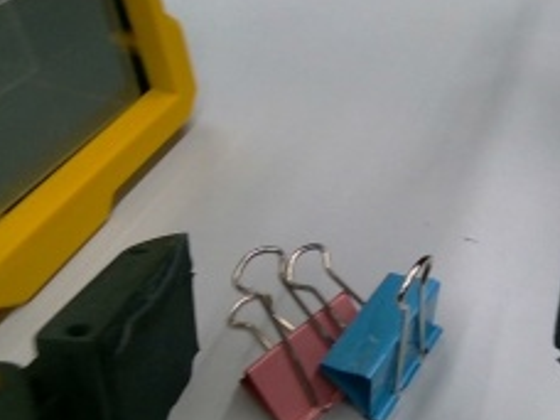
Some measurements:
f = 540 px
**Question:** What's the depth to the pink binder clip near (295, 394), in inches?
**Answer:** The pink binder clip near (295, 394) sits about 6.4in away.

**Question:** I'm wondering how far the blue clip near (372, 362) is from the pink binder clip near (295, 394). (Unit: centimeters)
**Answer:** It comes to 2.8cm.

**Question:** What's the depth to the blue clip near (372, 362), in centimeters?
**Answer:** I'd estimate 15.2cm.

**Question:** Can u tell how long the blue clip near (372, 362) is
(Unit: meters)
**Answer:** Roughly 0.044m.

